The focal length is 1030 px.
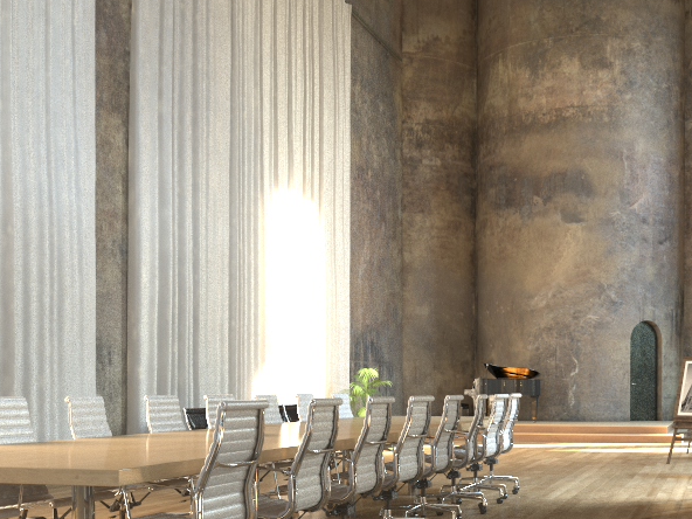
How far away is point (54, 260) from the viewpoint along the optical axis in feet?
38.7

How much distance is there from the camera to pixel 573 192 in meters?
23.1

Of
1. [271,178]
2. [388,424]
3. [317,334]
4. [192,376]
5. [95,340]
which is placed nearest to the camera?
[388,424]

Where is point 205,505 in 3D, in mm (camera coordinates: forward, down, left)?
(4351, 1047, 603)

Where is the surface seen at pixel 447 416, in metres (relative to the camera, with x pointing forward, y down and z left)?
(7.69, 1.19, -0.76)

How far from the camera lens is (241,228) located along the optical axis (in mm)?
16182

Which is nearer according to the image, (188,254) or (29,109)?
(29,109)

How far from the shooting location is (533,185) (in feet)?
77.3

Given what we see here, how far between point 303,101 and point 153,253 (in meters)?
6.08

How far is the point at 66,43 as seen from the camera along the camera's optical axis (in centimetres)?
1240

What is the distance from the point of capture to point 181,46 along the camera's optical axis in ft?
48.9

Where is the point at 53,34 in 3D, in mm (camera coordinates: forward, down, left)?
(12208, -2445, 3217)

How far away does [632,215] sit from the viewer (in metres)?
23.0

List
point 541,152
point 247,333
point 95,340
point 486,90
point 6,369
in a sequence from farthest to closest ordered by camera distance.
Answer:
point 486,90, point 541,152, point 247,333, point 95,340, point 6,369

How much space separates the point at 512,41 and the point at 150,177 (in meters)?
12.9

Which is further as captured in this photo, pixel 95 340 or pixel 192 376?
pixel 192 376

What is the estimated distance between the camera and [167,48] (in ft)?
47.5

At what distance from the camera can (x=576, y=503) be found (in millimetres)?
9240

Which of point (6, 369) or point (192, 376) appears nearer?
point (6, 369)

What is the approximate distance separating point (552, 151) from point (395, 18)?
4.85 metres

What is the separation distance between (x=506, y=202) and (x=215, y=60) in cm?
1011

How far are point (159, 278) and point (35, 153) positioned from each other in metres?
2.79

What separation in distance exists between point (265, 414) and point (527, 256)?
49.7ft
